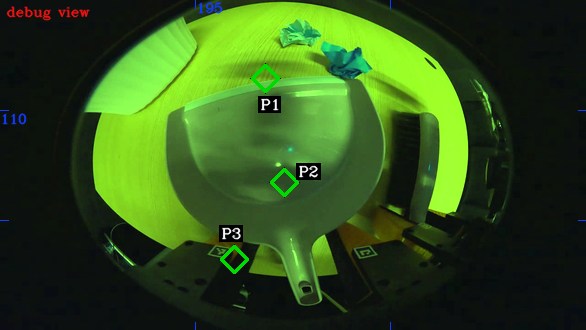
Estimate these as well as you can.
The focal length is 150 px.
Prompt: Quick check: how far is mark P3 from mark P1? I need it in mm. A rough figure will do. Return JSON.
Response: {"estimate_mm": 173}

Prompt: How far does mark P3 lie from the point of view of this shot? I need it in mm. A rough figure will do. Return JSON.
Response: {"estimate_mm": 69}

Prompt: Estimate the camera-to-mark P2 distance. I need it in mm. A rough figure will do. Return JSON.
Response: {"estimate_mm": 132}

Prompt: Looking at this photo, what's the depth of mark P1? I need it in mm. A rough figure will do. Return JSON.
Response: {"estimate_mm": 119}

